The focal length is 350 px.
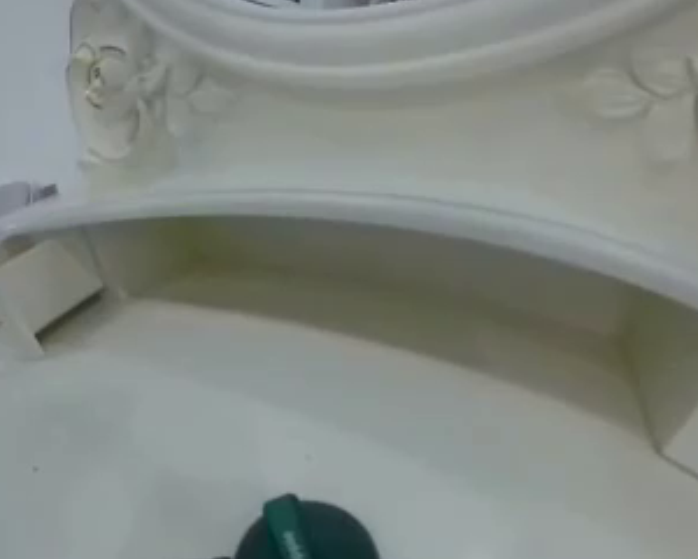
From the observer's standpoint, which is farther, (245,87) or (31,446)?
(245,87)

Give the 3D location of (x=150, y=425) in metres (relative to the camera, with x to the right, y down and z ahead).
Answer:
(-0.099, 0.068, 0.146)

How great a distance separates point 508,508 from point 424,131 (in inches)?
8.42

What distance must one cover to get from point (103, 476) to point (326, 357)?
132 millimetres

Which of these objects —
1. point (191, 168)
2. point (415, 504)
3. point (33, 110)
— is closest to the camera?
point (415, 504)

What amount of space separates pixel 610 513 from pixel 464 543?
66 millimetres

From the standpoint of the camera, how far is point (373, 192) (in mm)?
148

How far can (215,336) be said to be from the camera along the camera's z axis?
0.218 m

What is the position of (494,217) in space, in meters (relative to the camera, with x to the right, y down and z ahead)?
(0.051, -0.023, 0.127)

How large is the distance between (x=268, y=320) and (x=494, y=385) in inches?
5.80

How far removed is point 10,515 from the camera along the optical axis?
9.1cm

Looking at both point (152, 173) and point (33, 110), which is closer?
point (152, 173)

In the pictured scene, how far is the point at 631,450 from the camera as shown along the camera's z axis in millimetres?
131

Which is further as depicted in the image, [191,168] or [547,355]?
[191,168]

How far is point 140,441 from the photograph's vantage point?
137 millimetres

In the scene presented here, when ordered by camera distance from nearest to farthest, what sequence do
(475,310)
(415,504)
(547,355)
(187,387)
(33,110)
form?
(415,504) → (187,387) → (547,355) → (475,310) → (33,110)

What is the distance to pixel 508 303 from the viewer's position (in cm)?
24.0

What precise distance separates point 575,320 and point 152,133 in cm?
38.2

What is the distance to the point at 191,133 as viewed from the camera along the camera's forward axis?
0.299 m

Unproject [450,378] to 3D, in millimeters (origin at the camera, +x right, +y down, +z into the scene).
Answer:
(54, 50, 178)

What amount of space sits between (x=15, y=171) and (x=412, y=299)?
2.406 feet

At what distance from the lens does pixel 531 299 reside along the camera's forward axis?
0.232 m

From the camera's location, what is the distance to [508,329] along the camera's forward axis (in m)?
0.219
